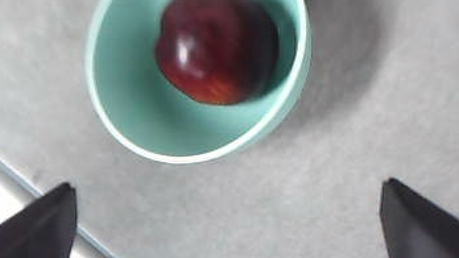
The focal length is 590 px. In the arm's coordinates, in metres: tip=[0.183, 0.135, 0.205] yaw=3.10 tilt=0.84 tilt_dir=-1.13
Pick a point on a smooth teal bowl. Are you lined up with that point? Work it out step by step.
Smooth teal bowl: pixel (169, 128)
Going straight down, the gripper lands at: (406, 245)
Gap right in the picture: about -0.108 m
Gap up in the picture: about 0.057 m
Picture right, in the arm's axes = (cos(yaw), sin(yaw)) = (cos(3.10), sin(3.10)) = (-0.999, 0.042)
Picture up, in the arm's axes = (-sin(yaw), cos(yaw)) = (-0.042, -0.999)
Move = gap right * picture right + gap up * picture up = -0.108 * (-0.999, 0.042) + 0.057 * (-0.042, -0.999) = (0.105, -0.061) m
Goal = tip + move = (0.183, 0.135) + (0.105, -0.061) = (0.288, 0.074) m
Distance to move = sqrt(0.105^2 + (-0.061)^2) = 0.121 m
Lined up (within 0.02 m)? 0.121 >= 0.02, so no
